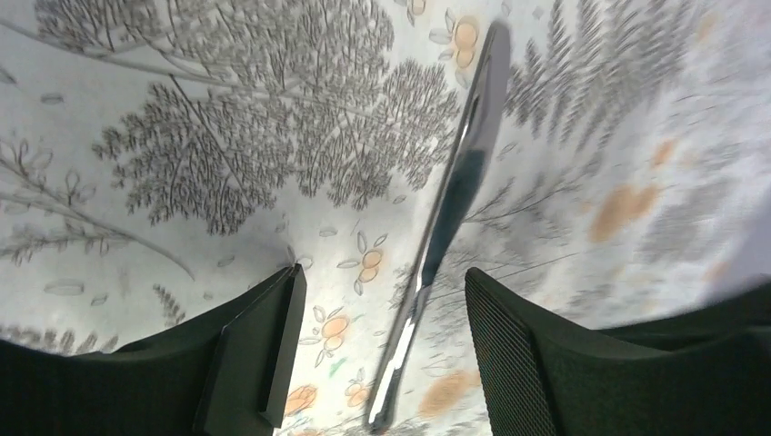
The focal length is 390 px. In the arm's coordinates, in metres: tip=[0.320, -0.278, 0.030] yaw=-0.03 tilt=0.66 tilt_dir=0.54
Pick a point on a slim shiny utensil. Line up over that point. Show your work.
Slim shiny utensil: pixel (483, 111)
Going straight down, the gripper lands at: (357, 247)
Gap right in the picture ≈ 0.062 m
Gap up in the picture ≈ 0.049 m
Picture right, in the arm's axes = (cos(yaw), sin(yaw)) = (cos(-0.03), sin(-0.03)) = (1.000, -0.030)
Picture up, in the arm's axes = (-sin(yaw), cos(yaw)) = (0.030, 1.000)
Move = gap right × picture right + gap up × picture up = 0.062 × (1.000, -0.030) + 0.049 × (0.030, 1.000) = (0.063, 0.047) m
Goal = tip + move = (0.320, -0.278) + (0.063, 0.047) = (0.383, -0.231) m
Distance to move = √(0.063² + 0.047²) = 0.079 m
Lined up already (within 0.02 m)? 0.079 ≥ 0.02, so no
